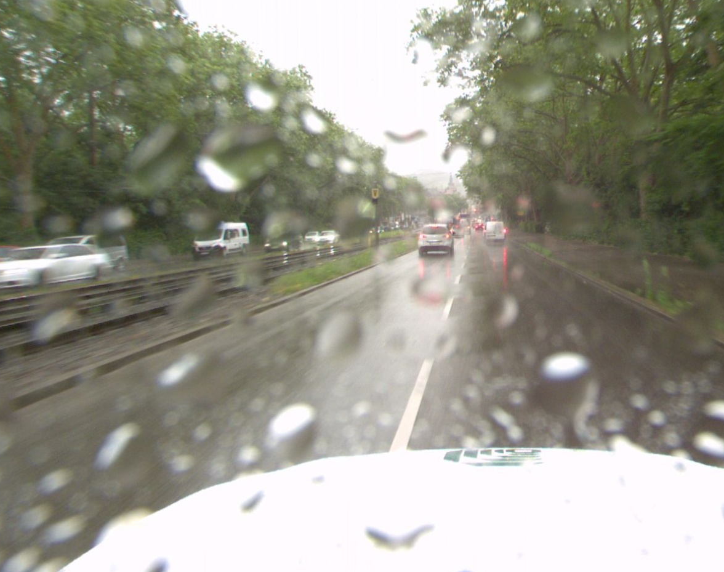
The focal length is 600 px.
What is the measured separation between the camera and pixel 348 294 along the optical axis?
14.1 m

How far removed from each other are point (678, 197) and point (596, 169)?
13.3 meters

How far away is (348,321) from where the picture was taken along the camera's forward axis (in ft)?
32.6

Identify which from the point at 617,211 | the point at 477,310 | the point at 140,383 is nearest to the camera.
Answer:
the point at 140,383

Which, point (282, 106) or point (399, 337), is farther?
point (282, 106)

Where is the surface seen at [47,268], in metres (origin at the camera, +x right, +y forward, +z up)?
(-9.44, 21.08, 0.68)

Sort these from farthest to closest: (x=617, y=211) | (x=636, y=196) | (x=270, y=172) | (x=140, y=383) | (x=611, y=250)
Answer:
(x=270, y=172), (x=617, y=211), (x=636, y=196), (x=611, y=250), (x=140, y=383)

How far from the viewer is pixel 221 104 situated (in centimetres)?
4761

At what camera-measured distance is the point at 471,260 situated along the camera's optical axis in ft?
78.3

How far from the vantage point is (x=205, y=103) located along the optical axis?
176 feet

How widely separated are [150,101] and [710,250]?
95.0ft

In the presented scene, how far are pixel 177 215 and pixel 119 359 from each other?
147 feet

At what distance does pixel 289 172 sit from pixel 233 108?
61.5 ft

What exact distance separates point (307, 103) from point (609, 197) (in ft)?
138

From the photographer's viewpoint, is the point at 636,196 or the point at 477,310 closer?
the point at 477,310

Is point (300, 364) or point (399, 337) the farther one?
point (399, 337)

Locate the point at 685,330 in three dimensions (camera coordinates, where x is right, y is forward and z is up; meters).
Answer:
(4.58, 7.82, -0.66)

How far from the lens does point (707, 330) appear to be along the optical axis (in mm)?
7192

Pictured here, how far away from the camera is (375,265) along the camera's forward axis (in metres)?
23.7

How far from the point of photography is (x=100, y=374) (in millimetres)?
7132

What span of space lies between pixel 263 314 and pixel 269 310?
0.42m

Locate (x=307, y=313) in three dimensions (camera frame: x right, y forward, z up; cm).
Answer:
(-86, 1124, -45)

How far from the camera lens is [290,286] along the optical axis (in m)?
15.0
